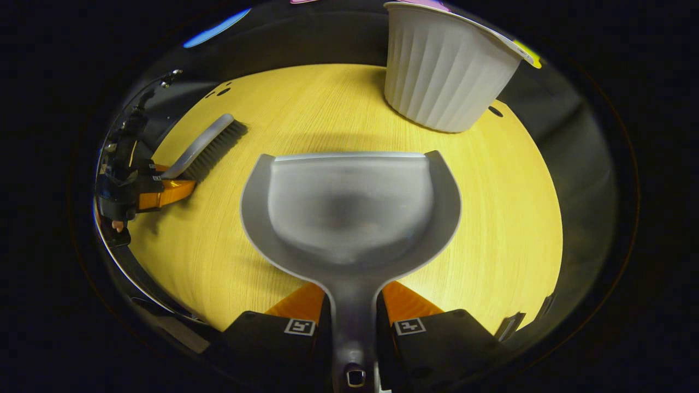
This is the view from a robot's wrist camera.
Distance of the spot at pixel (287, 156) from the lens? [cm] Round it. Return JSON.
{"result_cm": 18}

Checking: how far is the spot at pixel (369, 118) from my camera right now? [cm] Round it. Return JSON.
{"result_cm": 25}

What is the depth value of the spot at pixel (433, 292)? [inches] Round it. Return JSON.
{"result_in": 6}

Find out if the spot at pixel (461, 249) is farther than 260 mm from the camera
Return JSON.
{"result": false}

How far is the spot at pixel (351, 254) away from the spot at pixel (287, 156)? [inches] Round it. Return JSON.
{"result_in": 5}

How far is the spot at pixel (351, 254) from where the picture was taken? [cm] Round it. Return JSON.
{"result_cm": 16}

